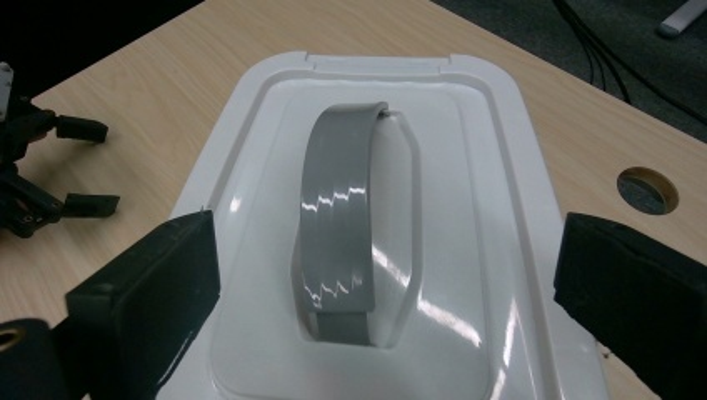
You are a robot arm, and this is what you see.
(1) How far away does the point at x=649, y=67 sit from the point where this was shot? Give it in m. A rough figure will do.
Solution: ~1.24 metres
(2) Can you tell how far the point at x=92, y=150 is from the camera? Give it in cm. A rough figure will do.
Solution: ~38 centimetres
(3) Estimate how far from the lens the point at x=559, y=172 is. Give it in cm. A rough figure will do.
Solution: ~34 centimetres
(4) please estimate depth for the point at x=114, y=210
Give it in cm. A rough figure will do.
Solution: ~34 centimetres
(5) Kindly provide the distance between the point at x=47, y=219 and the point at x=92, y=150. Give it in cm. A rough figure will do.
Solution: ~11 centimetres
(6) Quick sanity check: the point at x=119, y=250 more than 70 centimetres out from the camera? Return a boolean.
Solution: False
